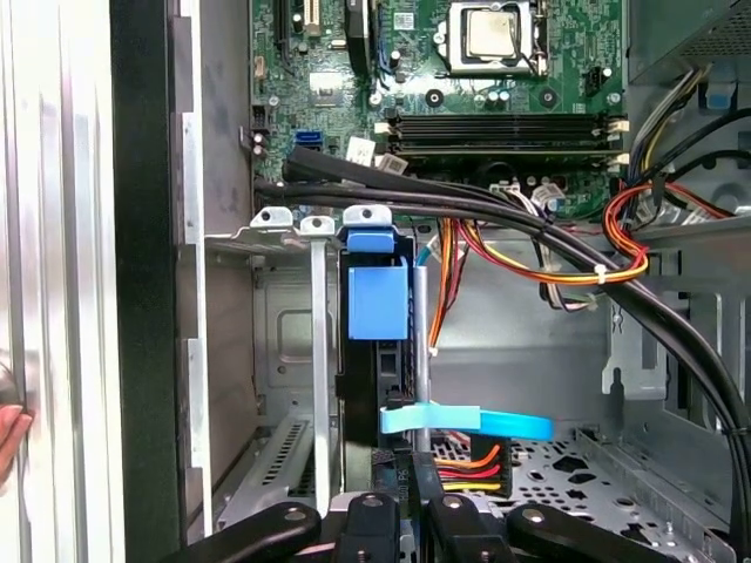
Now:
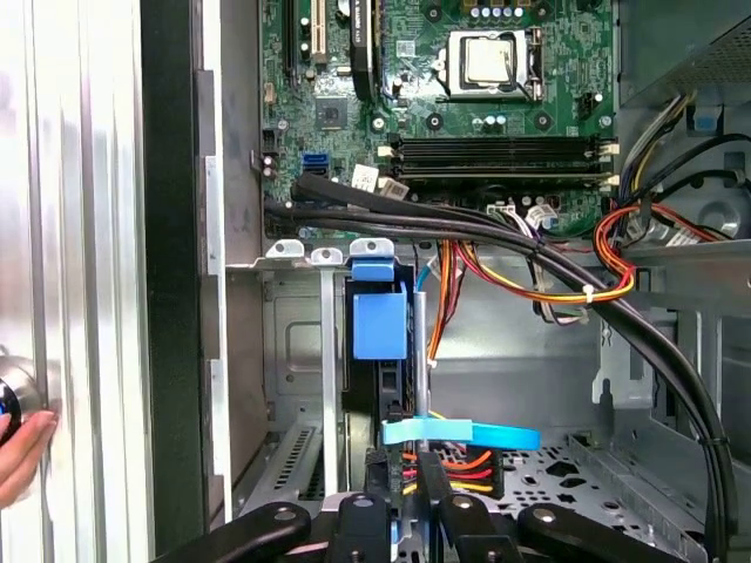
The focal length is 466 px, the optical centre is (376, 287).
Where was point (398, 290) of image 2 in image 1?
[398, 263]
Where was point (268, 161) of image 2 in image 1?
[258, 138]
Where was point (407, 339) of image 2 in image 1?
[408, 319]
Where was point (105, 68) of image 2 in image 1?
[85, 42]
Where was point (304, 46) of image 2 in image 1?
[296, 17]
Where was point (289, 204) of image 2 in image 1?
[280, 184]
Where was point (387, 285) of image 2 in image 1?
[386, 259]
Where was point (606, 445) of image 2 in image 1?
[614, 439]
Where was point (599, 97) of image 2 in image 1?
[607, 72]
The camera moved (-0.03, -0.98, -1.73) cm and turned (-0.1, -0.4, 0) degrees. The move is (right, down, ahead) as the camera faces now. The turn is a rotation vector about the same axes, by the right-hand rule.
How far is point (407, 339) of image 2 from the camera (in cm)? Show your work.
Match in image 1: (408, 319)
Lens distortion: small
Without the rotation = (408, 319) rotated by (0.1, 0.4, 0) degrees = (411, 318)
Parallax in y = 318 - 339 = -21 px
Pixels from centre = 318 - 287 = 31 px
Depth = (focal length * move down - pixels from centre * move ahead) / parallax = (466 * (-0.98) - 31 * (-1.73)) / (-21) = (-456.68 - (-53.63)) / (-21) = -403.05 / (-21) = 19.2 cm
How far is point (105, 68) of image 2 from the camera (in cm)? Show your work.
Match in image 1: (85, 42)
Lens distortion: small
Without the rotation = (85, 42) rotated by (0.1, 0.4, 0) degrees = (89, 42)
Parallax in y = 42 - 68 = -26 px
Pixels from centre = 42 - 287 = -245 px
Depth = (focal length * move down - pixels from centre * move ahead) / parallax = (466 * (-0.98) - (-245) * (-1.73)) / (-26) = (-456.68 - 423.85) / (-26) = -880.53 / (-26) = 33.9 cm
